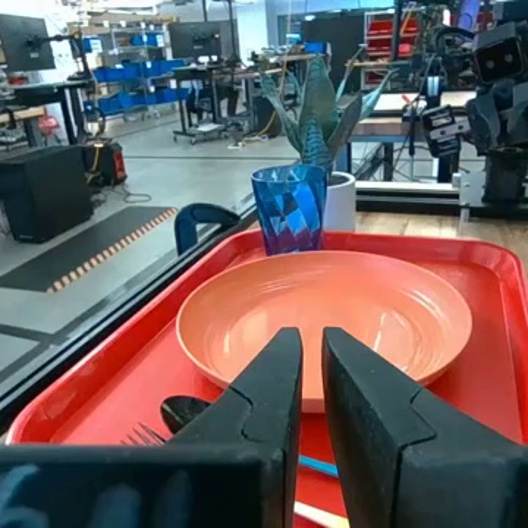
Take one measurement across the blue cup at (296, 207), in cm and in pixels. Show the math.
True span: about 7.5 cm
Edges: (258, 212), (324, 205)
Span in the image = sqrt((324 - 258)^2 + (212 - 205)^2) = 66 px
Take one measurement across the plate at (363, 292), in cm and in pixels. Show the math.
True span: about 23.3 cm
Edges: (178, 331), (470, 331)
Span in the image = 470 - 178 = 292 px
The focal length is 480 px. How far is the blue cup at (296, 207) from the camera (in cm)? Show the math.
Depth = focal length * true span / span in the image = 480 * 7.5 / 66 = 54.5 cm
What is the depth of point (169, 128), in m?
6.244
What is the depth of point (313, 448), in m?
0.313
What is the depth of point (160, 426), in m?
0.343
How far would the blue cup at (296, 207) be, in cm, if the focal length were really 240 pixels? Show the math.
Depth = focal length * true span / span in the image = 240 * 7.5 / 66 = 27.3 cm
